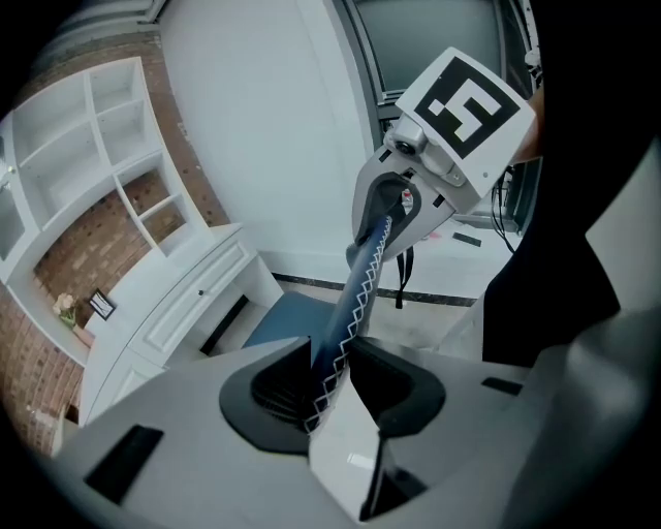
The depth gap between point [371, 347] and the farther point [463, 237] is 62.0 cm.
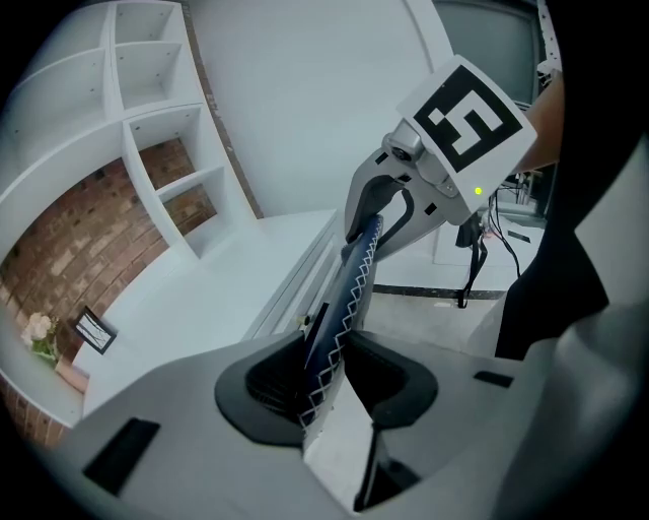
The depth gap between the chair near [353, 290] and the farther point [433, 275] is 67.5 cm.
